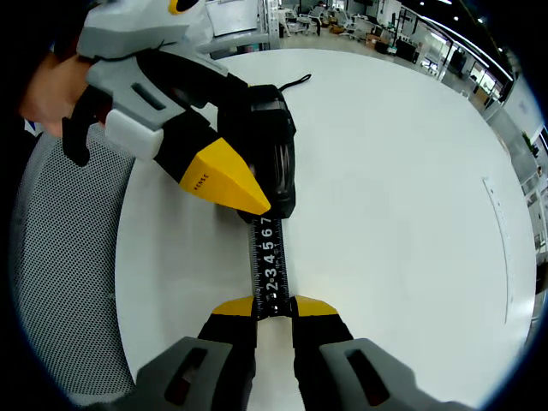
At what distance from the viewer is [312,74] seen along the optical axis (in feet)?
0.82

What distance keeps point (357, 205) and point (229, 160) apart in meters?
0.12

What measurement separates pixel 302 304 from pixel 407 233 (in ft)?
0.40

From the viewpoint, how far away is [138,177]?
0.18 meters

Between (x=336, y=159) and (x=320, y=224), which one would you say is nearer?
(x=320, y=224)

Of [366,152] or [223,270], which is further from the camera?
[366,152]

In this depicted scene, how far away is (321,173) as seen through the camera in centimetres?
16.7

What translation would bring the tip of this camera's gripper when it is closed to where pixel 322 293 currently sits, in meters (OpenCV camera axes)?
(0.032, 0.001, 0.001)

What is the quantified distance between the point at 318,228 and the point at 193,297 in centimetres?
12.0

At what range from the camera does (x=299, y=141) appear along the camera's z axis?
183mm

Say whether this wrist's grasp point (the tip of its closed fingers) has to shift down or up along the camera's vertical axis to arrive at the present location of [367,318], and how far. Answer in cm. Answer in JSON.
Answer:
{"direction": "down", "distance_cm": 2.5}

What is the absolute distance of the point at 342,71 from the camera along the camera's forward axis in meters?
0.26

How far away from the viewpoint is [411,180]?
0.16 metres

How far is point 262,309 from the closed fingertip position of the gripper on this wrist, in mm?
23

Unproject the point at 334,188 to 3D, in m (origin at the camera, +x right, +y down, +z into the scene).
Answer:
(0.054, -0.021, 0.160)

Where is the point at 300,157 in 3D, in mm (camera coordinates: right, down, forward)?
(24, -54, 174)

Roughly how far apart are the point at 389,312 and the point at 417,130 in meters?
0.26

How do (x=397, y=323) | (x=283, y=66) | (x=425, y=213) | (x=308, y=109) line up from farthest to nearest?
(x=283, y=66), (x=308, y=109), (x=425, y=213), (x=397, y=323)

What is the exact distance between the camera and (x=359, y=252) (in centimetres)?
13.6

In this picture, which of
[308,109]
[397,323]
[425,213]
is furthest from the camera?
[308,109]

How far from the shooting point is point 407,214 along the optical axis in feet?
0.48

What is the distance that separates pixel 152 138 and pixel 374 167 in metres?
0.19

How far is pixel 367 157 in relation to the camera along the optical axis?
173 mm

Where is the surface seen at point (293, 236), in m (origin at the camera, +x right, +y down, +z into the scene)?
(0.014, 0.020, 0.144)

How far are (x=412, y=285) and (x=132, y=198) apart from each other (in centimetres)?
31.3

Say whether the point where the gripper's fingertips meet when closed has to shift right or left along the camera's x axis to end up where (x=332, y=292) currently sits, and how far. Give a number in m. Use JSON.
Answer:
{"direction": "right", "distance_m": 0.040}

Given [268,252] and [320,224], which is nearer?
[268,252]
